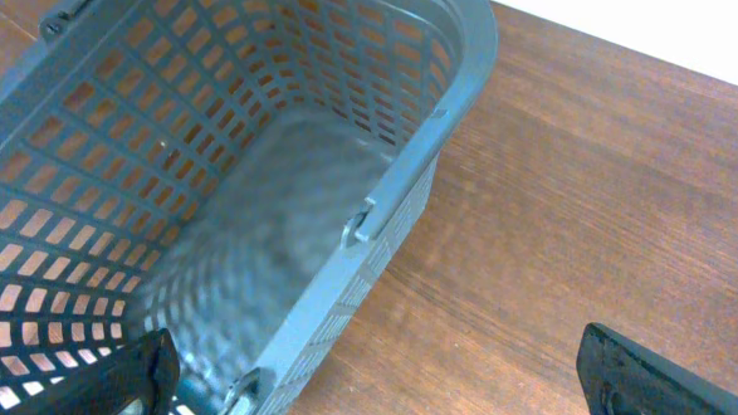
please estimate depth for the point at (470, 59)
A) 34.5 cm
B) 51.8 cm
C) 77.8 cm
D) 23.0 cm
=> D) 23.0 cm
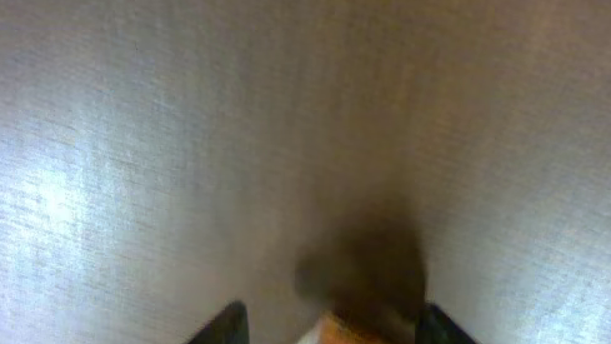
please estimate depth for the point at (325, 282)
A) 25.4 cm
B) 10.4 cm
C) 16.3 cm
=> B) 10.4 cm
